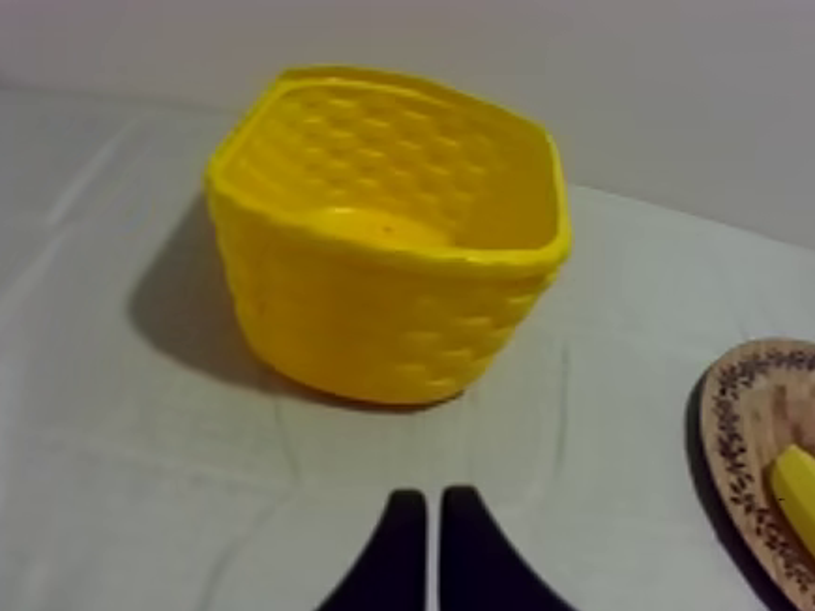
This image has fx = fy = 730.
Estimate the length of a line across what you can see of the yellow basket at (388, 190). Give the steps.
Physical span ≈ 17.4 cm
Opposite edges: (206, 179), (540, 291)
Apparent span = sqrt((540 - 206)^2 + (291 - 179)^2) = 352 px
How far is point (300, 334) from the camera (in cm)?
36.6
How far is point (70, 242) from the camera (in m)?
0.455
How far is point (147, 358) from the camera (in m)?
0.393
